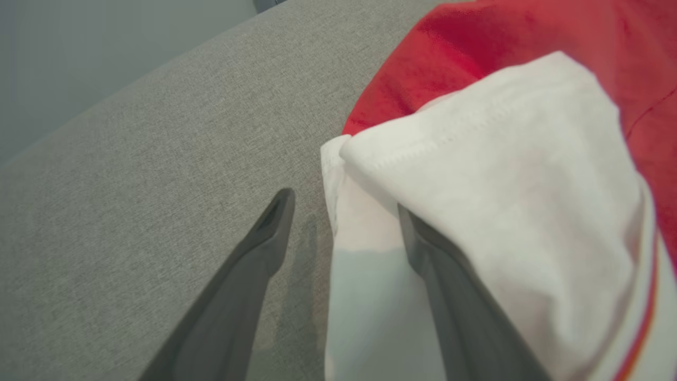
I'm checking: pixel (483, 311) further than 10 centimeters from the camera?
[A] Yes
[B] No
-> B
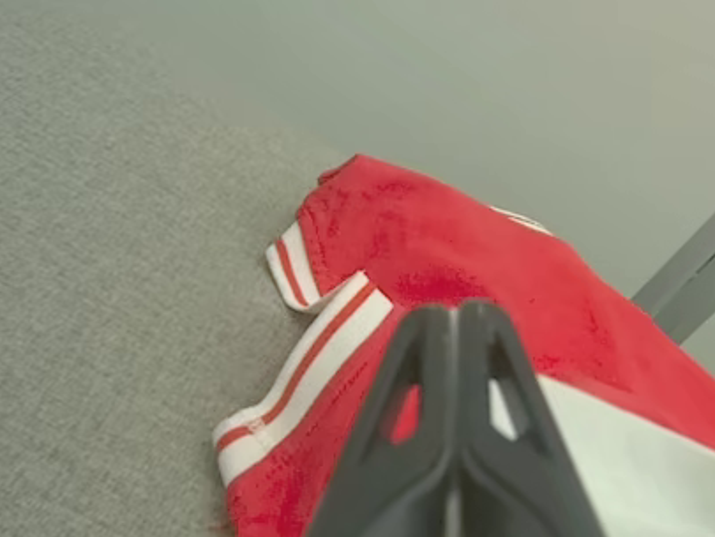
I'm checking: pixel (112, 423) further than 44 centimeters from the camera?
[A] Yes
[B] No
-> B
